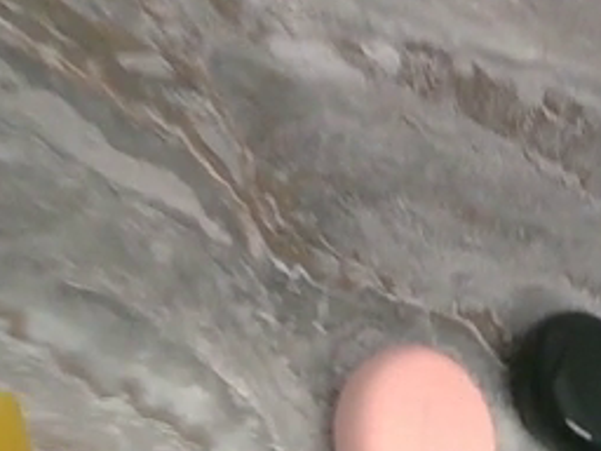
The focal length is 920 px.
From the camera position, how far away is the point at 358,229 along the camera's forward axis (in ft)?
0.961

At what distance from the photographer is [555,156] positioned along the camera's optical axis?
35.8 cm

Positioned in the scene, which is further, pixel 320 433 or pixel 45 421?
pixel 320 433

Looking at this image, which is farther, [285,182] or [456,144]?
[456,144]

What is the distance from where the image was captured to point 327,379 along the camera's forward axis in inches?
10.53

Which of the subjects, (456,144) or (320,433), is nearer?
(320,433)

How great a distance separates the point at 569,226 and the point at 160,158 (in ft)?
0.540

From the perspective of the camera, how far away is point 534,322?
31.8 centimetres

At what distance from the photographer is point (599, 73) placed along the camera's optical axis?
39.7 centimetres

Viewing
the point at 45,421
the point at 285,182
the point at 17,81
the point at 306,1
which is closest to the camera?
the point at 45,421

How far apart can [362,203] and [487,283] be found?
0.053 metres

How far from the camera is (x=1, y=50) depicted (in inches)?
9.89

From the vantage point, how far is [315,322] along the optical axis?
27.3 cm

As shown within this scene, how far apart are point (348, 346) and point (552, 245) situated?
0.342 ft

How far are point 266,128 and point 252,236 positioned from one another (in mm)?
38

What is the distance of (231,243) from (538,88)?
0.167m

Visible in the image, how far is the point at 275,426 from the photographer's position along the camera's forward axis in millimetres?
254

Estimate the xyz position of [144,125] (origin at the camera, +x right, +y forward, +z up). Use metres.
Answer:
(-0.044, 0.266, 0.029)

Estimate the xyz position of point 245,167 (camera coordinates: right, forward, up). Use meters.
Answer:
(-0.016, 0.280, 0.018)

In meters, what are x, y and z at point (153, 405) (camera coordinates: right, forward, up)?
(-0.036, 0.239, -0.044)

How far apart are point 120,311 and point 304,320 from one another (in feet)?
0.179

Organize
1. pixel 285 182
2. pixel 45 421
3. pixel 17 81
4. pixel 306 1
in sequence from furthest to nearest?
1. pixel 306 1
2. pixel 285 182
3. pixel 17 81
4. pixel 45 421

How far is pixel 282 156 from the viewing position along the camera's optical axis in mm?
288
